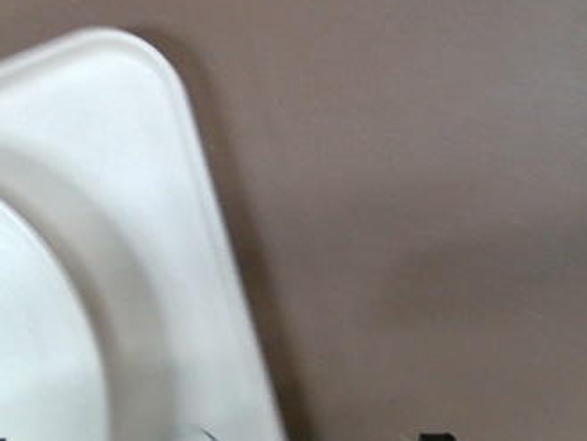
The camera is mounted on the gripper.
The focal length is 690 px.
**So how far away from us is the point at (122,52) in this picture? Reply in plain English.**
25.4 centimetres from the camera.

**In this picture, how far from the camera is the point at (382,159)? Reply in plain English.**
About 24.3 centimetres.

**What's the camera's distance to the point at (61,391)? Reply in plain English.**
Depth: 27.4 centimetres.

